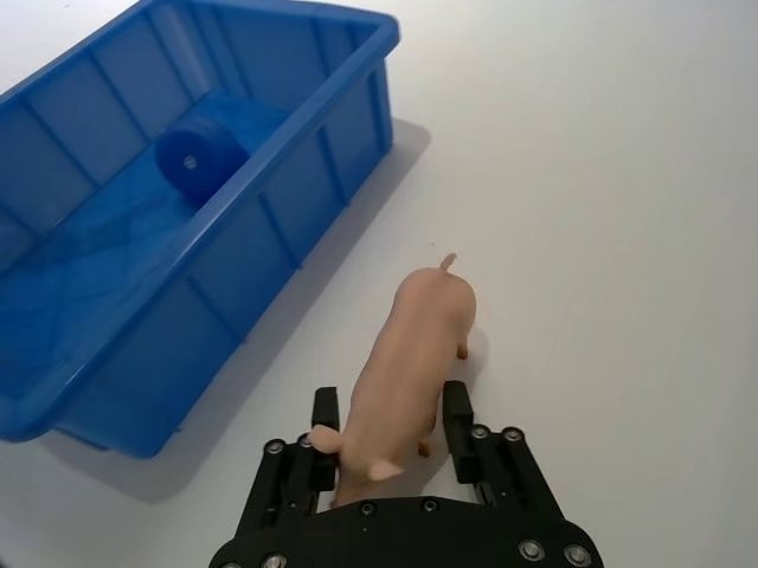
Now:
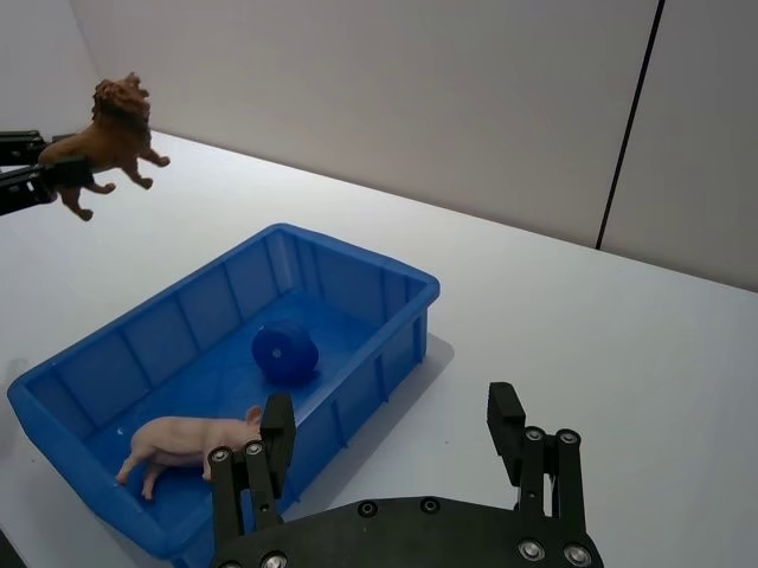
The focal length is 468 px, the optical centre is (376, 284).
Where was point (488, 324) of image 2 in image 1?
[471, 98]
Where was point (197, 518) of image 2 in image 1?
[61, 378]
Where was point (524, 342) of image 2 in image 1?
[520, 112]
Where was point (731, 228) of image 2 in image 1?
out of view
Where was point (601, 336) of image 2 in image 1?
[620, 91]
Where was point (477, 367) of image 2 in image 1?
[463, 150]
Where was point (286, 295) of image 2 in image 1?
[202, 101]
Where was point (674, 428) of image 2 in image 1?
[727, 185]
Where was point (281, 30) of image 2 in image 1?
out of view
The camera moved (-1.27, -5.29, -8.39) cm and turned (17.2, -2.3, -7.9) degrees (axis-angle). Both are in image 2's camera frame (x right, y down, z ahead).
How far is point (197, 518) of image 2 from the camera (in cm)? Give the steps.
In image 1: (61, 378)
Lens distortion: small
With the camera's turn undone = (61, 378) rotated by (-17.2, 2.3, 7.9) degrees = (38, 484)
Shift in x = 38 − 197 = -159 px
Pixels from centre = 38 − 376 = -338 px
Depth = (focal length × move right − pixels from centre × move ahead) ÷ shift = (468 × (-1.27) − (-338) × (-8.39)) ÷ (-159) = (-594.36 − 2835.82) ÷ (-159) = -3430.18 ÷ (-159) = 21.6 cm
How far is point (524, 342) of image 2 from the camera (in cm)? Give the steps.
In image 1: (520, 112)
Lens distortion: small
With the camera's turn undone = (520, 112) rotated by (-17.2, 2.3, 7.9) degrees = (544, 279)
Shift in y = 279 − 342 = -63 px
Pixels from centre = 279 − 284 = -5 px
Depth = (focal length × move down − pixels from centre × move ahead) ÷ shift = (468 × (-5.29) − (-5) × (-8.39)) ÷ (-63) = (-2475.72 − 41.95) ÷ (-63) = -2517.67 ÷ (-63) = 40.0 cm
